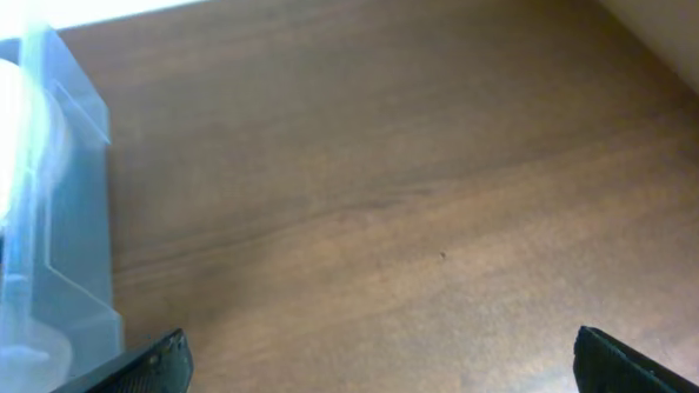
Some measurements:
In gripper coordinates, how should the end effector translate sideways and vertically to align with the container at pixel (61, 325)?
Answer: 210 mm left and 105 mm down.
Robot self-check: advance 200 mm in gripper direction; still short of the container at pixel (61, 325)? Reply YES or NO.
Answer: NO.
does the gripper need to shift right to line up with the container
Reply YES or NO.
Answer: NO.
